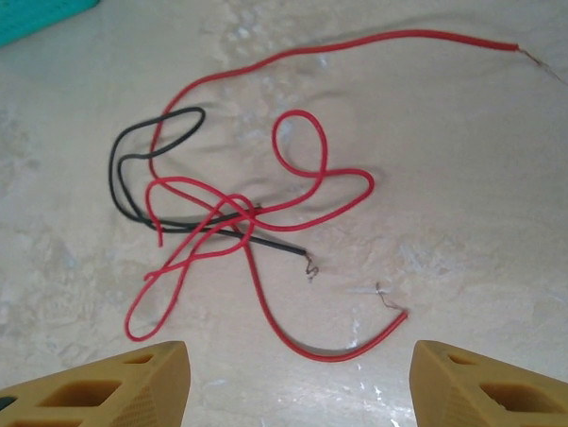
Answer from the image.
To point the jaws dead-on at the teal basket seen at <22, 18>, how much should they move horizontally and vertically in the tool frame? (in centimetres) Left 23.2 centimetres, up 8.7 centimetres.
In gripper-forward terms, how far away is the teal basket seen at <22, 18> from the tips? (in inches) 10.9 inches.
